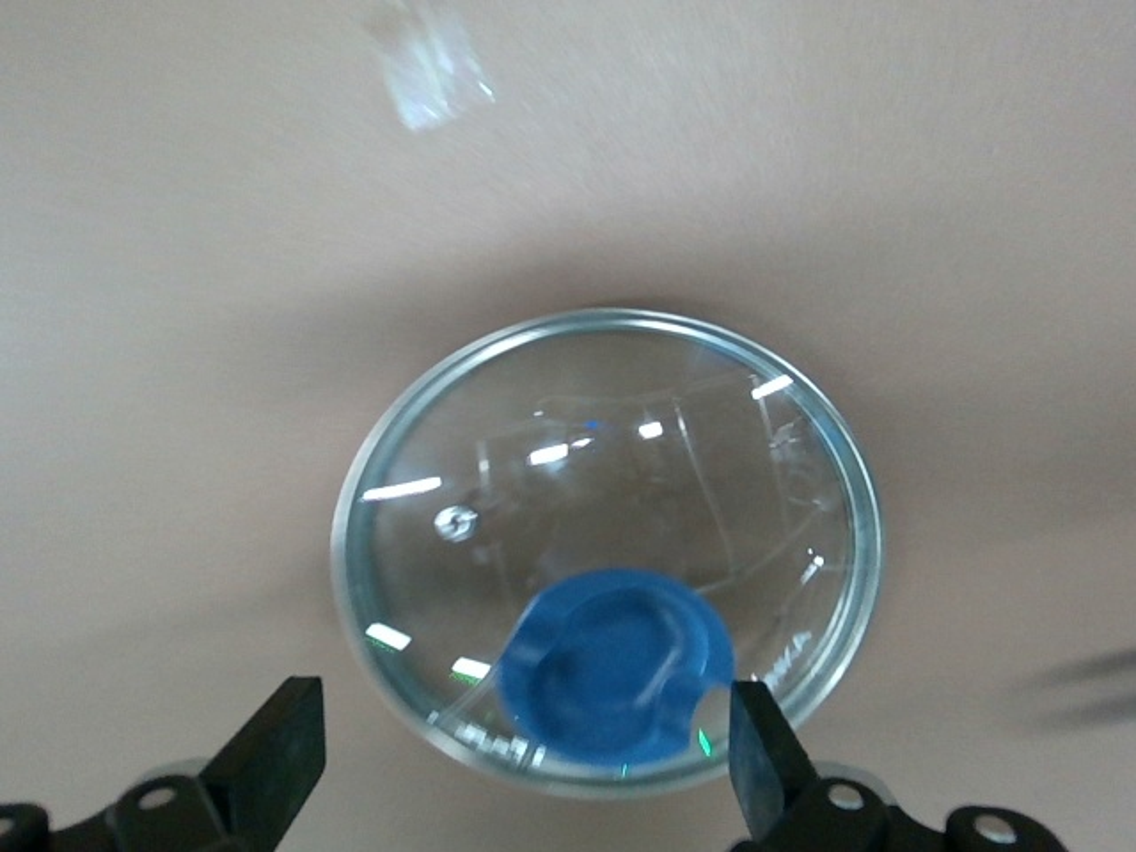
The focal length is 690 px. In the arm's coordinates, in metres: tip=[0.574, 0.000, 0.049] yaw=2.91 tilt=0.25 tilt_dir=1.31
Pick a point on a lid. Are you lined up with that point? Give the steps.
Lid: at (604, 481)
Where the gripper would land: (534, 645)
Error right in the picture ~ 0.020 m
Error up in the picture ~ 0.026 m
Picture right, in the arm's axes = (cos(yaw), sin(yaw)) = (cos(2.91), sin(2.91)) = (-0.973, 0.230)
Picture up, in the arm's axes = (-sin(yaw), cos(yaw)) = (-0.230, -0.973)
Move = error right * picture right + error up * picture up = 0.020 * (-0.973, 0.230) + 0.026 * (-0.230, -0.973) = (-0.025, -0.021) m
New position = tip + move = (0.574, 0.000) + (-0.025, -0.021) = (0.549, -0.021) m
Length of the move = sqrt((-0.025)**2 + (-0.021)**2) = 0.033 m
Lined up (within 0.02 m)? 0.033 >= 0.02, so no
